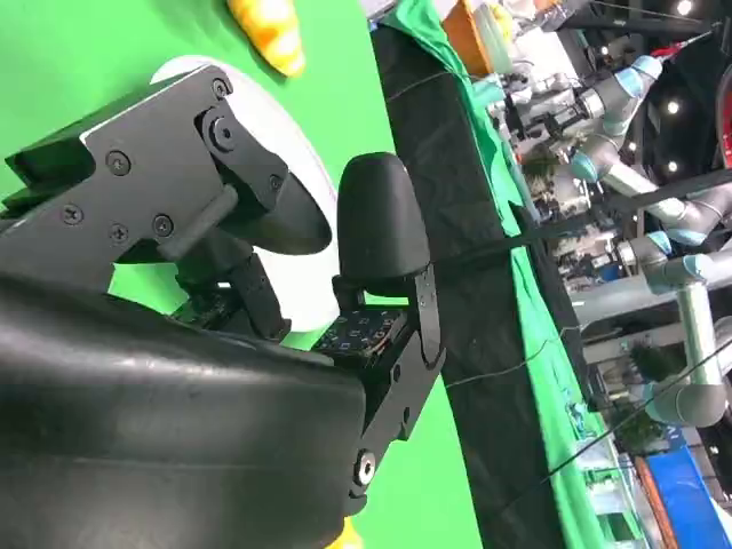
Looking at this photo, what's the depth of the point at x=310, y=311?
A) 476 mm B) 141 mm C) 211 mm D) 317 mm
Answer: D)
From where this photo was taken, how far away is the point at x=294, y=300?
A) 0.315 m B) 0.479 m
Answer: A)
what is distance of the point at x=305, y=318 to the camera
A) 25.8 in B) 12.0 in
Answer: B)
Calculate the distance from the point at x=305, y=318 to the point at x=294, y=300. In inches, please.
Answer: 0.7 in
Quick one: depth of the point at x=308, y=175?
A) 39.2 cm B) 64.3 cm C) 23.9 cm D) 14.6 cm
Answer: A)
